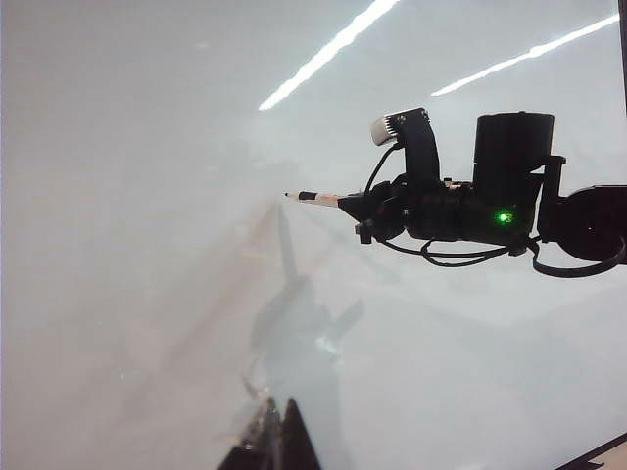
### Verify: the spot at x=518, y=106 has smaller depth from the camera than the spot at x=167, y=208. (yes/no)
No

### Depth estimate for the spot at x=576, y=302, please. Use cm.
82.1 centimetres

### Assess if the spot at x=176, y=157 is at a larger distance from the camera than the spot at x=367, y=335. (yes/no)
No

